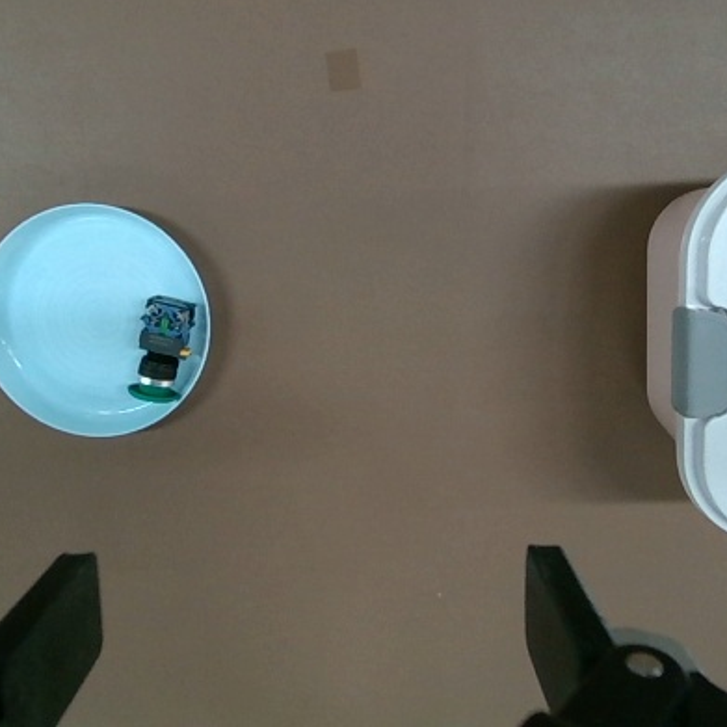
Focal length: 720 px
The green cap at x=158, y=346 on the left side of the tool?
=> yes
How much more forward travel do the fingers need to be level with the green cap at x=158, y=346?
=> Estimated 38.3cm.
